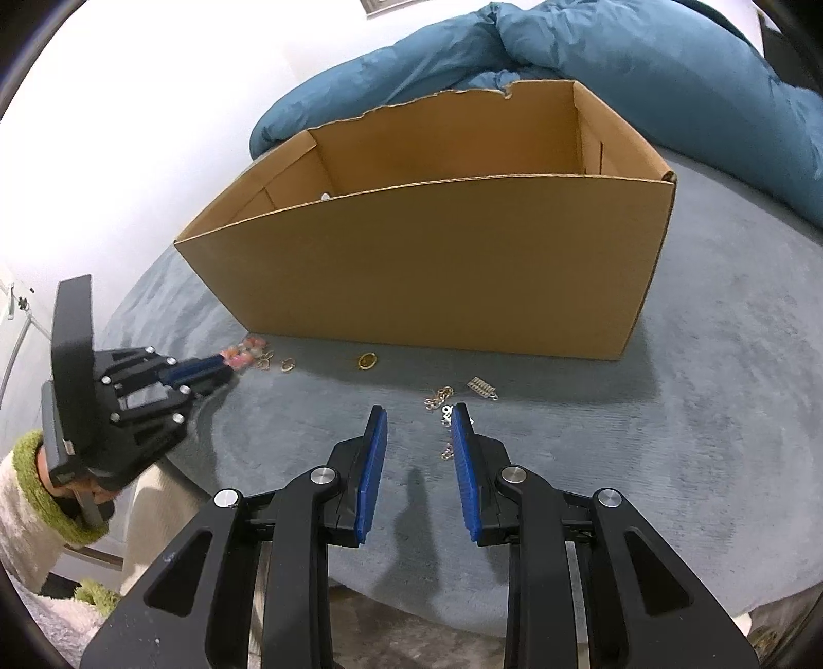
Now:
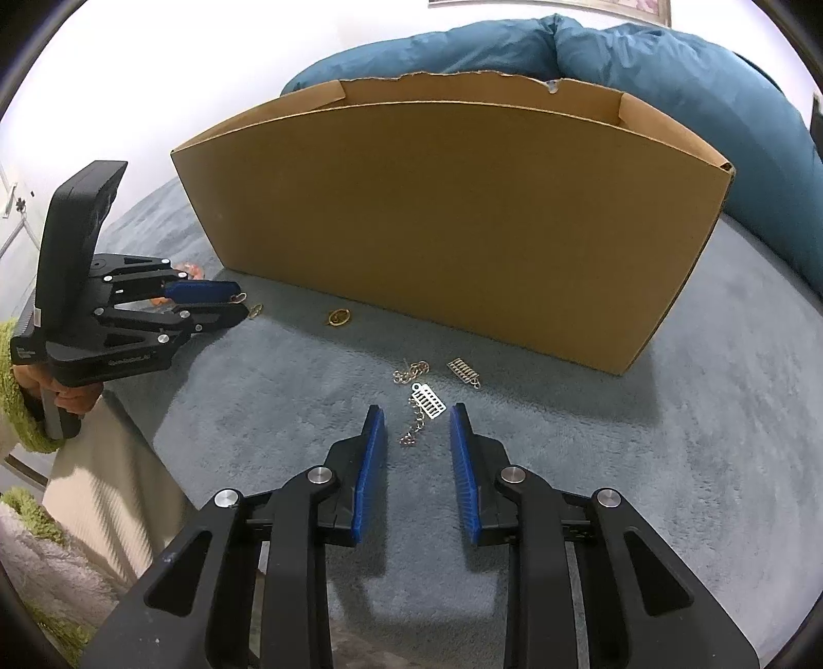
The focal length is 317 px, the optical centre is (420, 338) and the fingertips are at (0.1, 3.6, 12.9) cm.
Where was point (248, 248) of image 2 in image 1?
[267, 314]
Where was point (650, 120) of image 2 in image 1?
[601, 117]
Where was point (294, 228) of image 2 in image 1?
[307, 295]
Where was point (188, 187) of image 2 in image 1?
[196, 269]
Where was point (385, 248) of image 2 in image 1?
[391, 302]
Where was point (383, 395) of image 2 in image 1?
[419, 422]
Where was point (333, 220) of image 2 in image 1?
[340, 287]
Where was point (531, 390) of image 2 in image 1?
[539, 392]
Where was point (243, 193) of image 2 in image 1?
[253, 273]
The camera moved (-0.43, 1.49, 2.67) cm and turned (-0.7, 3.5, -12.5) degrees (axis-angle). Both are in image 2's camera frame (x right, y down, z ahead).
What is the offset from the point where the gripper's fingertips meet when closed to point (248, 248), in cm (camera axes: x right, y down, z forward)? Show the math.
Same point in image 1: (267, 314)
Lens distortion: too large to triangulate
Depth by eye: about 18.6 cm
Right of the camera: about -11.7 cm
Down from the camera: about -6.1 cm
From the fingertips = (right, down, depth) - fingertips = (-11.7, -6.1, 18.6) - (0.1, 3.6, 12.9) = (-11.8, -9.7, 5.7) cm
Would closing now pinch that exact spot? no
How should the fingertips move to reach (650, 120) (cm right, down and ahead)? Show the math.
Same point in image 1: (601, 117)
Lens distortion: too large to triangulate
Depth by eye: about 11.1 cm
Right of the camera: about 13.2 cm
Down from the camera: about -12.4 cm
From the fingertips = (right, down, depth) - fingertips = (13.2, -12.4, 11.1) - (0.1, 3.6, 12.9) = (13.1, -16.0, -1.8) cm
Would closing now pinch that exact spot? no
